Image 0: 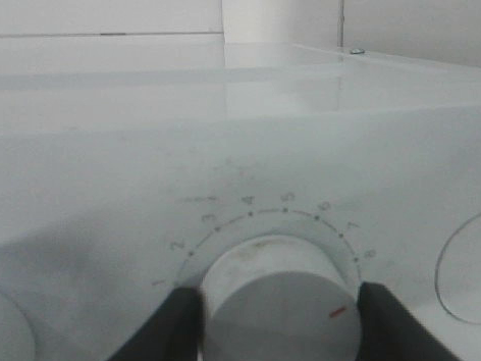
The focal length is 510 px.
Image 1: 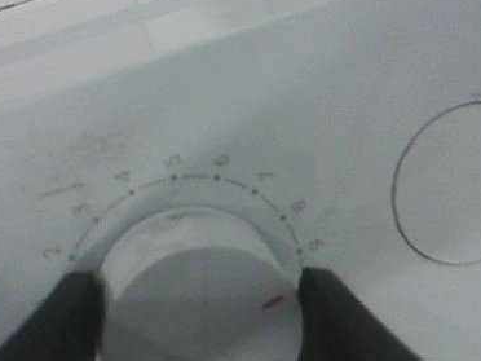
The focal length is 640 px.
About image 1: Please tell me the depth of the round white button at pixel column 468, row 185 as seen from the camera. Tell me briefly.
The depth is 135 mm.
